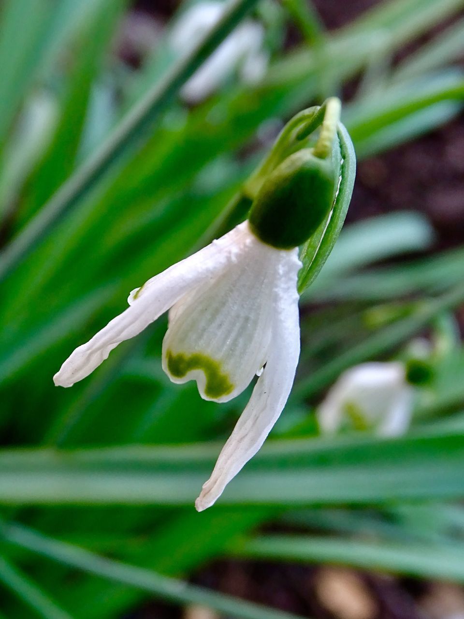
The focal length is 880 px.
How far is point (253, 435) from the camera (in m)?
0.05
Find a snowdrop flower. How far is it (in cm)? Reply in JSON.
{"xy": [236, 305], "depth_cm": 5.3}
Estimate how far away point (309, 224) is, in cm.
5.1
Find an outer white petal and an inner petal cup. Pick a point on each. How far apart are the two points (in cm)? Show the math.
Outer white petal: at (265, 387), depth ≈ 5.1 cm
Inner petal cup: at (224, 326), depth ≈ 5.4 cm
Offset across the image ≈ 0.4 cm
Depth offset = 5.4 − 5.1 = 0.3 cm
Straight-line distance = √(offset across the image² + depth offset²) = √(0.4² + 0.3²) = 0.5 cm
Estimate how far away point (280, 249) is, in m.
0.05
